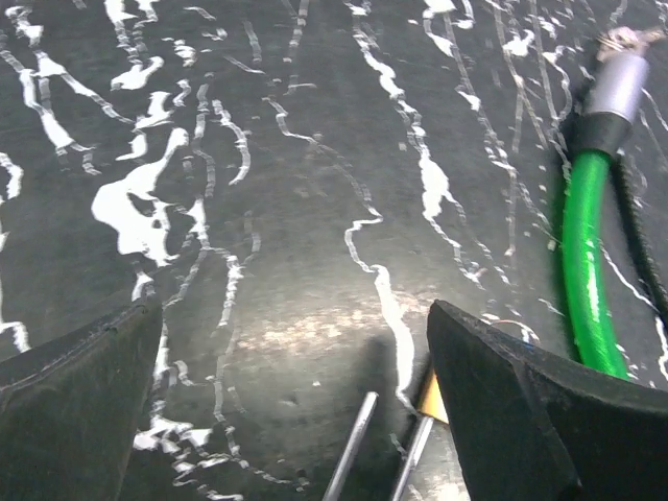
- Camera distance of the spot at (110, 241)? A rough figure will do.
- It's about 16 centimeters away.
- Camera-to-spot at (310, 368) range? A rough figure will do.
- Depth: 16 centimeters.
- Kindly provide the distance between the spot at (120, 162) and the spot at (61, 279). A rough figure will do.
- Around 5 centimeters, point to point.
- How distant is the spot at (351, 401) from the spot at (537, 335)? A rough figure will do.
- The distance is about 8 centimeters.
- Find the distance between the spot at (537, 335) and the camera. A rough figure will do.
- Close to 19 centimeters.
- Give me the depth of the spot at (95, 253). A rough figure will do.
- It's roughly 16 centimeters from the lens.
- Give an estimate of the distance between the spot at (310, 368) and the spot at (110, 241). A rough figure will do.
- About 9 centimeters.
